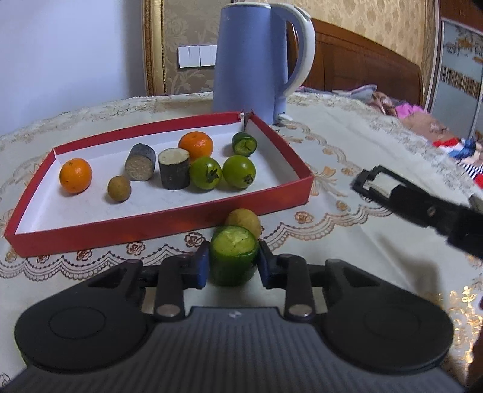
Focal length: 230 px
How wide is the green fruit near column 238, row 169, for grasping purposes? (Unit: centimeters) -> 3.5 centimeters
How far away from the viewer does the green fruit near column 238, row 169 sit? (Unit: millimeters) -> 225 millimeters
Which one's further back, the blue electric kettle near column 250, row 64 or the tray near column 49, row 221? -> the blue electric kettle
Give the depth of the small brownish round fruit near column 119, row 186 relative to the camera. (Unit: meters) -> 0.207 meters
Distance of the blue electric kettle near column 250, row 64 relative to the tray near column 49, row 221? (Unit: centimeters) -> 37.2 centimeters
